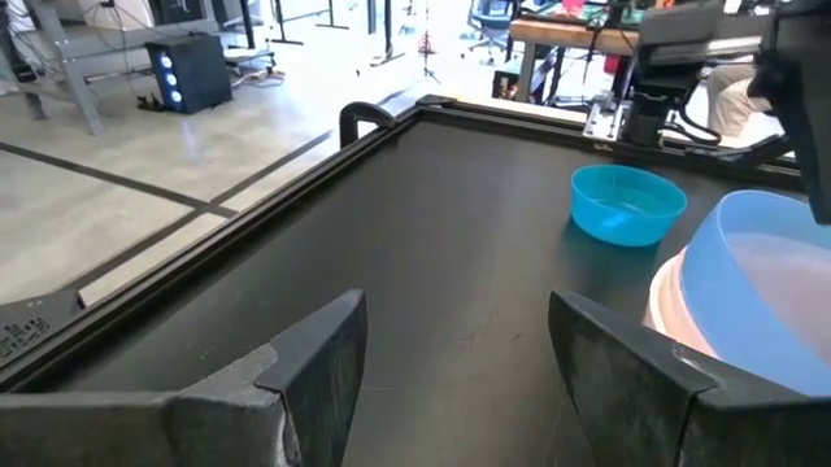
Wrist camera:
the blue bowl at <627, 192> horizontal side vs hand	Right.
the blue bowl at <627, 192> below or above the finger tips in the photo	Above.
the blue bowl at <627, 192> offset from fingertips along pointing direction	37.8 centimeters.
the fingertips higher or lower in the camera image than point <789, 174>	Lower.
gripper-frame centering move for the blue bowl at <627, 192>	Right 23.0 centimeters / down 6.2 centimeters.
